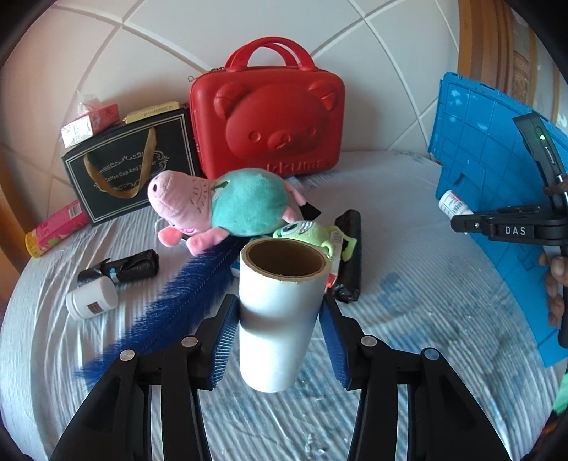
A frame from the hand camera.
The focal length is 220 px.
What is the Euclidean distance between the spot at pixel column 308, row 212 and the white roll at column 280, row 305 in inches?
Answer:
9.0 inches
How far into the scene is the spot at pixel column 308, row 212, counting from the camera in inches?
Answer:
12.0 inches
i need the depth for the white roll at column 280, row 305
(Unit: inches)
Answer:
3.6 inches
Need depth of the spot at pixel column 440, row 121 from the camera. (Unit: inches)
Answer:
12.3 inches
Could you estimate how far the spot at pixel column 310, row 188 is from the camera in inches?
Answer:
17.4 inches
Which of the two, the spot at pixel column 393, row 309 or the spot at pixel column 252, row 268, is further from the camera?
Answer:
the spot at pixel column 393, row 309
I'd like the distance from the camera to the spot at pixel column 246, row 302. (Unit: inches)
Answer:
4.0 inches
